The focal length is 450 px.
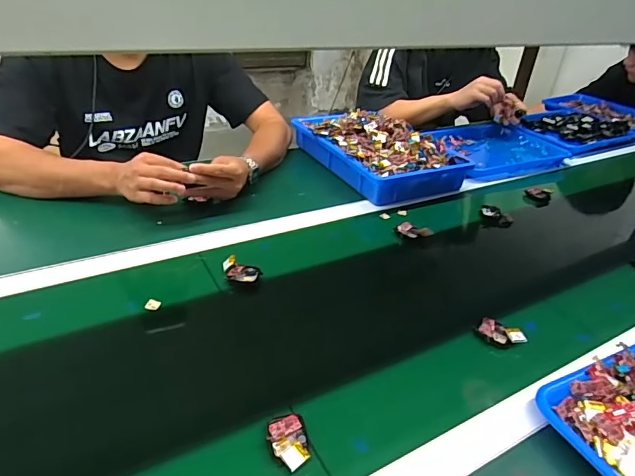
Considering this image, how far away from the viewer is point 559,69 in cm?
213.3

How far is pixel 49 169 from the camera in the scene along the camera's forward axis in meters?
0.735

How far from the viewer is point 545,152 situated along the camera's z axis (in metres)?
1.129

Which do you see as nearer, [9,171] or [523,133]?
[9,171]

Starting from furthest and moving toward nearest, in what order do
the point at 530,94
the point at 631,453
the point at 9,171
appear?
the point at 530,94 > the point at 9,171 > the point at 631,453

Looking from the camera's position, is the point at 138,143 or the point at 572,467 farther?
the point at 138,143

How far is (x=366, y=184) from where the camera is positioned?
82.5 cm

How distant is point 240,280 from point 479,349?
32.4cm

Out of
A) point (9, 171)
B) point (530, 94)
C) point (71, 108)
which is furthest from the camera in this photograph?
point (530, 94)

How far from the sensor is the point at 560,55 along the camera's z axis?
207.4cm

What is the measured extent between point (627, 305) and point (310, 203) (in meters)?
0.522

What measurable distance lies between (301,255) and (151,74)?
52.6 cm

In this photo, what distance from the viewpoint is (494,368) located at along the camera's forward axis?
52.9 cm

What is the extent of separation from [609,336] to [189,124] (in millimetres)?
888

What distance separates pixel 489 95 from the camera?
1100 millimetres

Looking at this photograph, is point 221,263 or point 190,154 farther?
point 190,154

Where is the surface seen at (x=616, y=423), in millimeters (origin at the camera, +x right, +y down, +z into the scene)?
(286, 177, 426)

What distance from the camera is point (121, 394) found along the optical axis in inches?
32.10

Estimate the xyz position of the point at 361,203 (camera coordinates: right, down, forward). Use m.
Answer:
(0.081, -0.065, 0.825)

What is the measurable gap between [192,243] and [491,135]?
86.9cm

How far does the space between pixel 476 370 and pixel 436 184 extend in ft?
1.427

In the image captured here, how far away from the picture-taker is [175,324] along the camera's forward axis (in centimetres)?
89.0

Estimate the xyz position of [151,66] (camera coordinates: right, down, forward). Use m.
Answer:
(-0.339, -0.351, 0.913)
